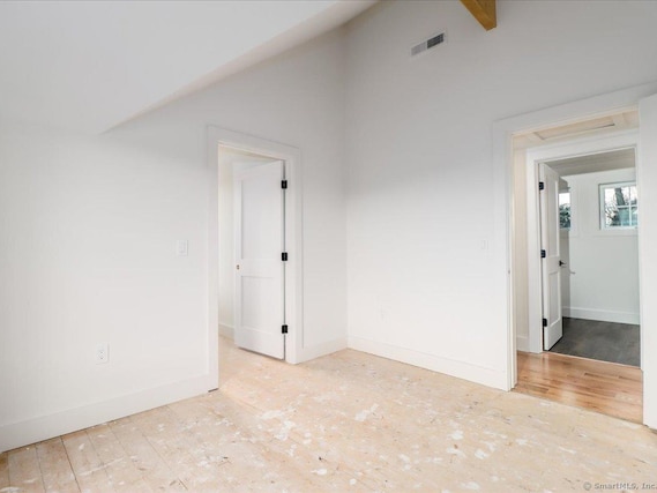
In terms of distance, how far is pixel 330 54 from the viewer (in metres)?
3.99

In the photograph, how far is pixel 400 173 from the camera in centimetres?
363

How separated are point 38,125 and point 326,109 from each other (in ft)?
8.54

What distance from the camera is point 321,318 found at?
385cm

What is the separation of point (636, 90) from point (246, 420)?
3.27 m

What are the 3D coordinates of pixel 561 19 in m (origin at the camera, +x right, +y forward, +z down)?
(1.66, 2.64, -1.62)

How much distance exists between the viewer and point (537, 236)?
3.98 meters

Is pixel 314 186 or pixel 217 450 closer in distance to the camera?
pixel 217 450

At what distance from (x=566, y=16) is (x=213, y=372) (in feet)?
12.2

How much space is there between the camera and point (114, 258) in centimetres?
242

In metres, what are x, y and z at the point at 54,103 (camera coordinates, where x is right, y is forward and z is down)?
(-1.40, 1.82, -0.73)

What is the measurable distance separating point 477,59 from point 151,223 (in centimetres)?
293

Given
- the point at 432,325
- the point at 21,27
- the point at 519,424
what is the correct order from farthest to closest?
1. the point at 432,325
2. the point at 519,424
3. the point at 21,27

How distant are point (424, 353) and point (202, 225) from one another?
2.30m

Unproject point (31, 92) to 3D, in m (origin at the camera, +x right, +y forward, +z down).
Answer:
(-1.42, 1.70, -0.74)

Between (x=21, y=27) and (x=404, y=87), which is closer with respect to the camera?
(x=21, y=27)

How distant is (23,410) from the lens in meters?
2.07

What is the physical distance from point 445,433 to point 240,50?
231cm

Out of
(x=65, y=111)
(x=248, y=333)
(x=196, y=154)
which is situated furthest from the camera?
(x=248, y=333)

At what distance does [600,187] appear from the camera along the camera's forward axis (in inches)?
226

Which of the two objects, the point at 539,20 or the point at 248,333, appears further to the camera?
the point at 248,333

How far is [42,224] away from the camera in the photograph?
2.14m

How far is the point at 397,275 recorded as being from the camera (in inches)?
144
